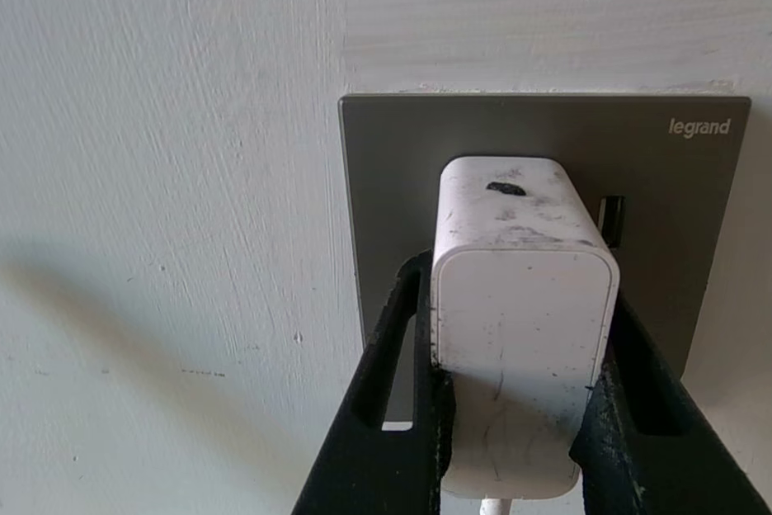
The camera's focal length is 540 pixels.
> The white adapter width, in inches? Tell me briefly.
To fit around the white adapter, the fingers should spread 1 inch.
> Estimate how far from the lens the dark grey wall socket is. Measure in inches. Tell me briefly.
The dark grey wall socket sits 5 inches from the camera.
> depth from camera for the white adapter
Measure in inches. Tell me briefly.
Looking through the camera, the white adapter is about 3 inches away.
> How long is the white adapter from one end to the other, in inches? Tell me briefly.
The estimated length of the white adapter is 3 inches.
